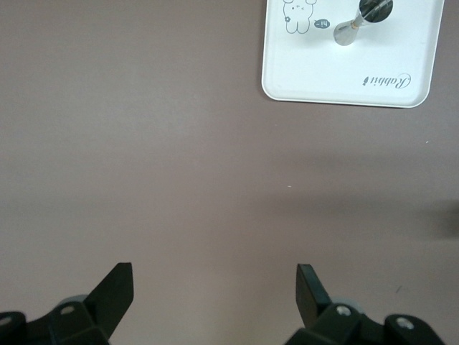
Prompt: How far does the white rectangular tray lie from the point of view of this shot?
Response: 50.7 cm

